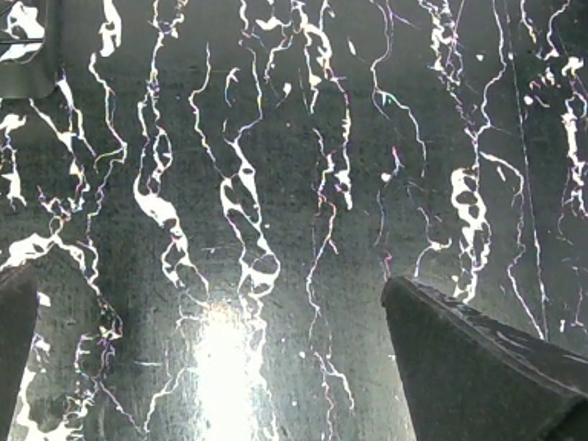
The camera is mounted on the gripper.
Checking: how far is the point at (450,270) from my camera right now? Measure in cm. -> I'd say 42 cm.
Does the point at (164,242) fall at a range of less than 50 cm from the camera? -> yes
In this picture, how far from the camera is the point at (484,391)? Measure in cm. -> The depth is 10 cm.
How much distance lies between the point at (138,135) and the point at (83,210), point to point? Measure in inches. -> Somewhere around 2 in.
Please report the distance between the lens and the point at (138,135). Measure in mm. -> About 369 mm from the camera.
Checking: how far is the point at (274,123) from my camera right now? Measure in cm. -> I'd estimate 40 cm.
